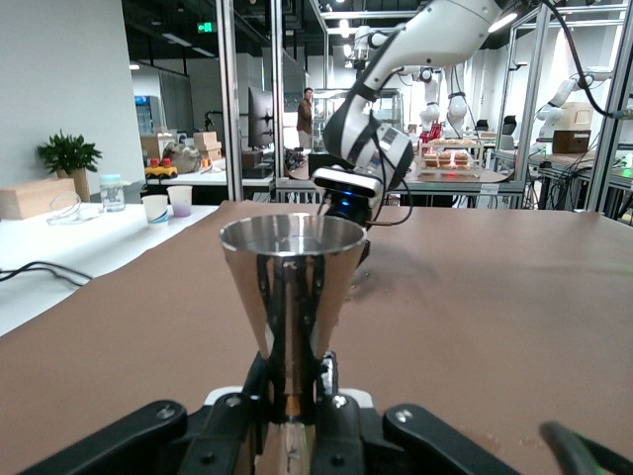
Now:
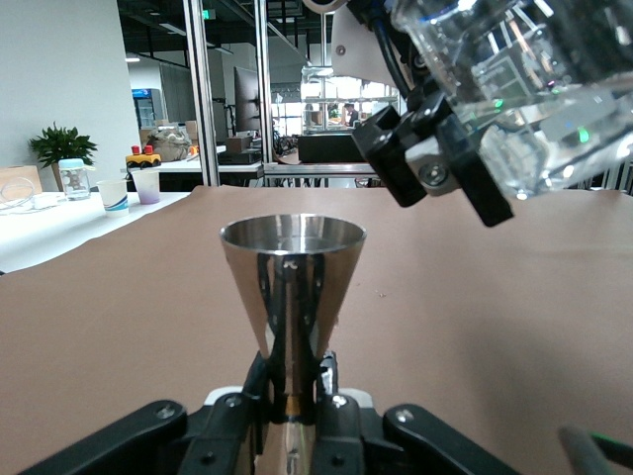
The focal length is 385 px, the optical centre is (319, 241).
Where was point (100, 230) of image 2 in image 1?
[148, 241]
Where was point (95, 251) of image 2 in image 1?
[156, 261]
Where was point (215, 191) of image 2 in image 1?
[240, 206]
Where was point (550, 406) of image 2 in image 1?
[536, 376]
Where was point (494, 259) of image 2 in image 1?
[492, 272]
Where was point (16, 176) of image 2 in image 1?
[60, 189]
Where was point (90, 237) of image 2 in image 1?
[146, 248]
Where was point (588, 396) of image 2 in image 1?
[562, 370]
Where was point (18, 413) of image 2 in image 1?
[162, 380]
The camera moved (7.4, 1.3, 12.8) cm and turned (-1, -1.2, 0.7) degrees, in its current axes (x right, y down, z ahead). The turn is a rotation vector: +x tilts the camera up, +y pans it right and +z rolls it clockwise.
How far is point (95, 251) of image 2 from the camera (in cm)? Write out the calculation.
In image 1: (156, 261)
Lens distortion: small
Without the rotation = (156, 261) rotated by (1, 1.2, -0.7) degrees = (166, 256)
Shift in x = 166 − 95 = 71 px
Pixels from centre = 166 − 319 = -153 px
Depth = (focal length × move right − pixels from centre × move ahead) / shift = (385 × 7.4 − (-153) × 12.8) / 71 = (2849 − (-1958.4)) / 71 = 4807.4 / 71 = 67.7 cm
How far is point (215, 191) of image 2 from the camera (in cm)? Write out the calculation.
In image 1: (240, 206)
Lens distortion: small
Without the rotation = (240, 206) rotated by (1, 1.2, -0.7) degrees = (248, 200)
Shift in x = 248 − 215 = 33 px
Pixels from centre = 248 − 319 = -71 px
Depth = (focal length × move right − pixels from centre × move ahead) / shift = (385 × 7.4 − (-71) × 12.8) / 33 = (2849 − (-908.8)) / 33 = 3757.8 / 33 = 113.9 cm
